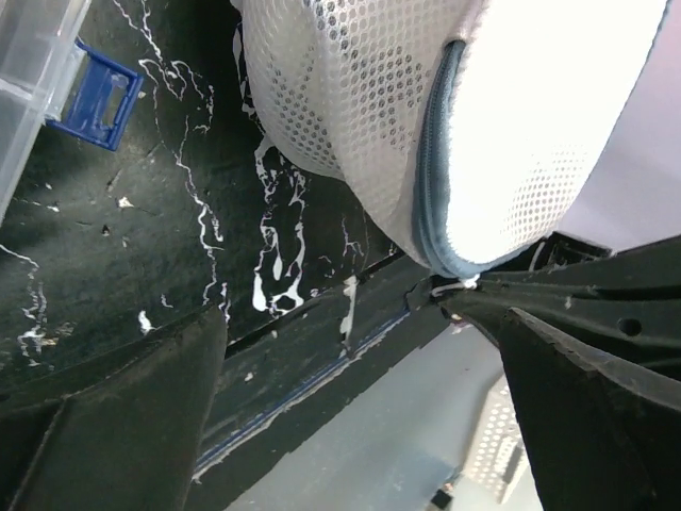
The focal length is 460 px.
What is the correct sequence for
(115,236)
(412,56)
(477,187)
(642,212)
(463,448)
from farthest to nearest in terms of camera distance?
(463,448), (642,212), (115,236), (477,187), (412,56)

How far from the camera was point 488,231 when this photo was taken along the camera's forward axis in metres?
0.18

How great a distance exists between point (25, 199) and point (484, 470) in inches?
32.16

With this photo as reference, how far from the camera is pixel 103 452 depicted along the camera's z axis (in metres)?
0.08

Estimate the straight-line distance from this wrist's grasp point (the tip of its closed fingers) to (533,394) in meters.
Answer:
0.06

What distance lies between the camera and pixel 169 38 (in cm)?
18.2

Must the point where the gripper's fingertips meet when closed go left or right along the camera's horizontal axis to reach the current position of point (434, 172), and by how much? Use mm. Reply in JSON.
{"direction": "right", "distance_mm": 23}

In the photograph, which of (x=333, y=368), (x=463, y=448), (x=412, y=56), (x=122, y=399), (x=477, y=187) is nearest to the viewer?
(x=122, y=399)

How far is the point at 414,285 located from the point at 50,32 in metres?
0.33

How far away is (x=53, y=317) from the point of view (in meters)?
0.19

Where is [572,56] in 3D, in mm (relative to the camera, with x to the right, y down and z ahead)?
(83, -71, 159)

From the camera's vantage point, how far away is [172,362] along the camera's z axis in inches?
4.35

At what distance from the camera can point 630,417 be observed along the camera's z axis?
0.237 ft

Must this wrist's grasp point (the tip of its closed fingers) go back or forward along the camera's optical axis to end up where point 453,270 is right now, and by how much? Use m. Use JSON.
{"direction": "forward", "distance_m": 0.033}

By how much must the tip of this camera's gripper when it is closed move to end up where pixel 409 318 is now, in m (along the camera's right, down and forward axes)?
(0.058, 0.040, 0.279)

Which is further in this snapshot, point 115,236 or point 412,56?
point 115,236

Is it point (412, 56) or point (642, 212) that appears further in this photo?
point (642, 212)

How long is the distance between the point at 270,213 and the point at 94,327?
0.10 meters

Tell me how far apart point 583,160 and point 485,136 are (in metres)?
0.09

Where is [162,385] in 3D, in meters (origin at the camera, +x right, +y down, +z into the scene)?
(-0.040, 0.029, 0.106)

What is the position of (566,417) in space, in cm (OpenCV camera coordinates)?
(4.9, 3.5, 9.6)

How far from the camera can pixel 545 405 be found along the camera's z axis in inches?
4.22

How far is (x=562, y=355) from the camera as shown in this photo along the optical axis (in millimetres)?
98

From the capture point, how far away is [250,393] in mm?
294

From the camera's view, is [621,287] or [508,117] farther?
[621,287]

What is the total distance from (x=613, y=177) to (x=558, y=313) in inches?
21.80
